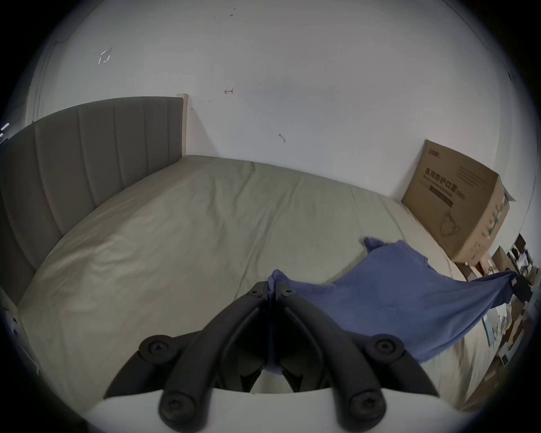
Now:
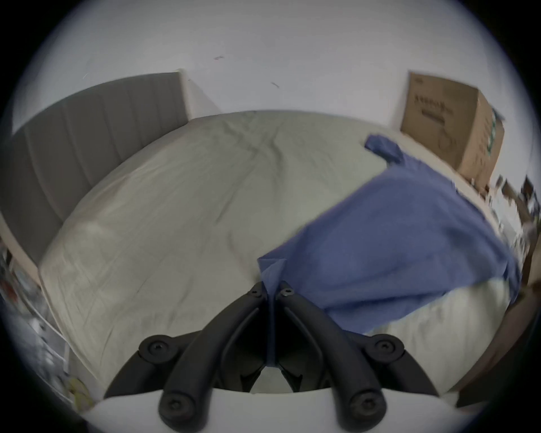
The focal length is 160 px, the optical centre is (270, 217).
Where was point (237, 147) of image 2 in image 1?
[207, 260]
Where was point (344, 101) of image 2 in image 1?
[351, 167]
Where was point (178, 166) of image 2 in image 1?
[140, 272]
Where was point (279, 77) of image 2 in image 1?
[287, 128]
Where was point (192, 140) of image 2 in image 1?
[167, 213]
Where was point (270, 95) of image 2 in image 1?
[272, 148]
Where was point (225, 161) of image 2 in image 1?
[188, 291]
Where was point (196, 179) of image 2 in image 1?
[155, 316]
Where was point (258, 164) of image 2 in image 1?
hidden
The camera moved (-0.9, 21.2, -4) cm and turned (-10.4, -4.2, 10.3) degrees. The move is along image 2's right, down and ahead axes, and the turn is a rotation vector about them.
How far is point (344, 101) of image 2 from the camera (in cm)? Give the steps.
Match in image 1: (351, 167)
Lens distortion: too large to triangulate
Depth by eye ~ 77.5 cm
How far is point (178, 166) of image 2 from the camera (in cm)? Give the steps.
Match in image 1: (140, 272)
Lens distortion: too large to triangulate
Depth by eye ~ 30.1 cm
